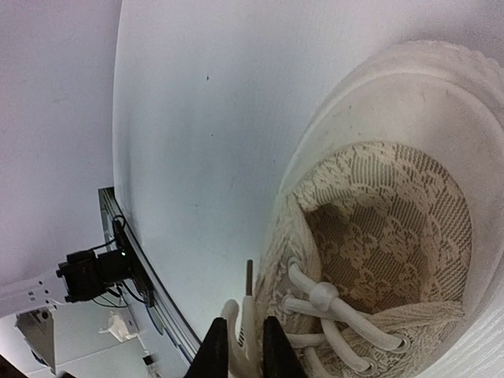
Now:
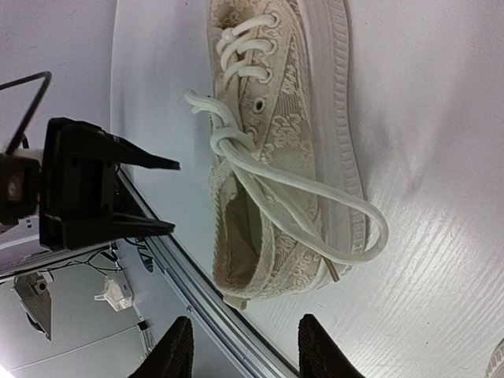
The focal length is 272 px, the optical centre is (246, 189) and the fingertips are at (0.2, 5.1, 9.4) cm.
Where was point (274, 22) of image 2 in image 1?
[399, 347]
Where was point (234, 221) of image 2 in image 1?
out of view
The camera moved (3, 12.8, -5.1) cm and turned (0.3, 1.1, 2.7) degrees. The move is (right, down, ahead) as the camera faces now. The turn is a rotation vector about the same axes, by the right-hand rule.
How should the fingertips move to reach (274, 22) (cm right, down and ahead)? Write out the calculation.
In image 1: (399, 347)
Lens distortion: too large to triangulate
Depth ≈ 12.1 cm
Right of the camera ≈ 1.4 cm
Down from the camera ≈ -8.6 cm
From the fingertips = (right, down, depth) - fingertips = (1.4, -8.6, 12.1) - (0.2, 5.1, 9.4) = (1.2, -13.7, 2.7) cm
Would closing now pinch that exact spot? no
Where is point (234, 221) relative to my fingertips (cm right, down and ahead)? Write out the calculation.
In image 1: out of view, so can't triangulate
Depth ≈ 15.3 cm
Right of the camera = (x - centre x) · depth / focal length = (234 - 246) · 15.3 / 272 = -0.7 cm
Down from the camera = (y - centre y) · depth / focal length = (221 - 189) · 15.3 / 272 = 1.8 cm
From the fingertips = (right, down, depth) - fingertips = (-0.7, 1.8, 15.3) - (0.2, 5.1, 9.4) = (-0.9, -3.3, 5.9) cm
Would closing now pinch that exact spot? no
